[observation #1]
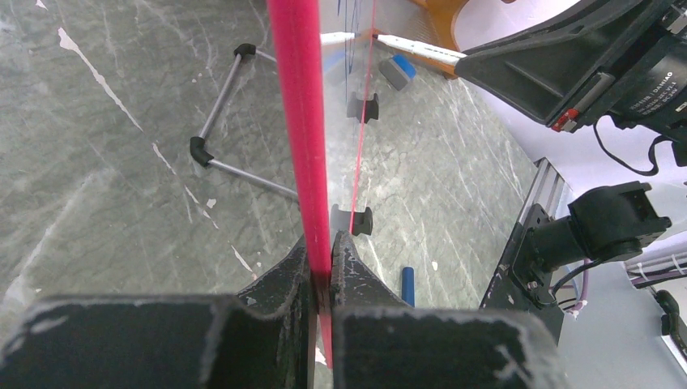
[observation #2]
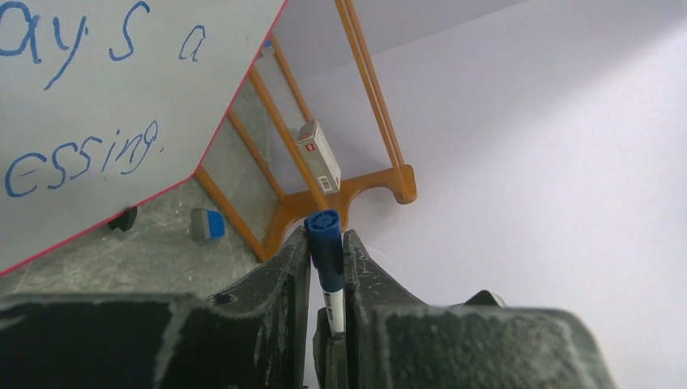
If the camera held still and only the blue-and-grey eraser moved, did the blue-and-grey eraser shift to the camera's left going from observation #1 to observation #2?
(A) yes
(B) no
A
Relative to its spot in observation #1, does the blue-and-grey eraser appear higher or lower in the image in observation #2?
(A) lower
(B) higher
A
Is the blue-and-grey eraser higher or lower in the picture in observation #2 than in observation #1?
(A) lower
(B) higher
A
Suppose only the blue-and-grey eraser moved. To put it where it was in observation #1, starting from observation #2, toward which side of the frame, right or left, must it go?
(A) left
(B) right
B
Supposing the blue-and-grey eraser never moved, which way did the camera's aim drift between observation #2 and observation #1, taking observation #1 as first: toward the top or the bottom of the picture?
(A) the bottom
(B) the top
B
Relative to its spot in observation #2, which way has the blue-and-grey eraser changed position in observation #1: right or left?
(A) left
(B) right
B
